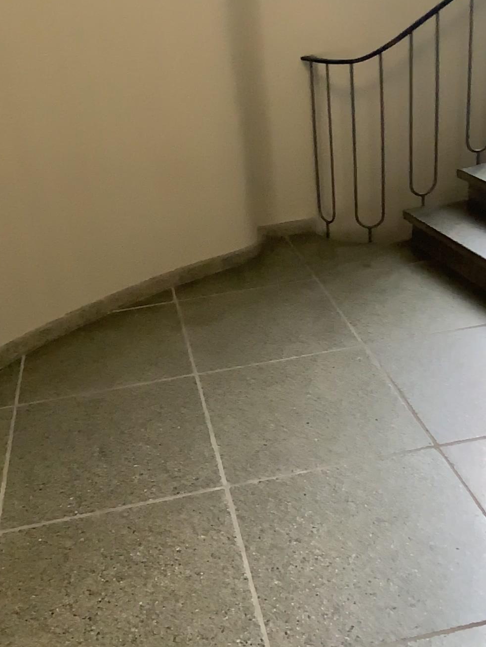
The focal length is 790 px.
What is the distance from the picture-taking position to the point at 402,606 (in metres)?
1.88

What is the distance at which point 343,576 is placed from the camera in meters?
1.99

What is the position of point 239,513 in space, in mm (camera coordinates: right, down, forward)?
(-10, 550, 2261)

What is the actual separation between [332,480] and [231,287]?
1.57m

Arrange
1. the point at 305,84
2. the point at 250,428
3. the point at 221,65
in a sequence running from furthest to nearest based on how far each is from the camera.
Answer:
the point at 305,84 → the point at 221,65 → the point at 250,428

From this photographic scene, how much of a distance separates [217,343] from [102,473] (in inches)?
35.6

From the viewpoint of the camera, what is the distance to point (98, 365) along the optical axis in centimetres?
317

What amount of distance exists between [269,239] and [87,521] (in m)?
2.30

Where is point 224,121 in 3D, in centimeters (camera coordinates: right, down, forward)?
(-9, -95, 374)

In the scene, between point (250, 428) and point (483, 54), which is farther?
point (483, 54)

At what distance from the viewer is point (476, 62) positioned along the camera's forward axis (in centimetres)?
419

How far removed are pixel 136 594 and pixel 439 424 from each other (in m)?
1.13

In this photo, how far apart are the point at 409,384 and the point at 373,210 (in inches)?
69.7

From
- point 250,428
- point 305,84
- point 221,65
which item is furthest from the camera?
point 305,84

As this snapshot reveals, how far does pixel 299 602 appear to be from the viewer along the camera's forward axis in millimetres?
1927

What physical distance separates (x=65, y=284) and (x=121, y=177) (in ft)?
1.76

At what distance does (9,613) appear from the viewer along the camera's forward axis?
1.99 meters

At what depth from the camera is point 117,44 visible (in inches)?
131

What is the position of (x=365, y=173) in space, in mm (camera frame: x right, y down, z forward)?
(668, -818, 4284)

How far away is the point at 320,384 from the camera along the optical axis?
286cm

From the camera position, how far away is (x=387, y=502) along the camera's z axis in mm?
2233

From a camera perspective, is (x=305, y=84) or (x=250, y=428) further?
(x=305, y=84)
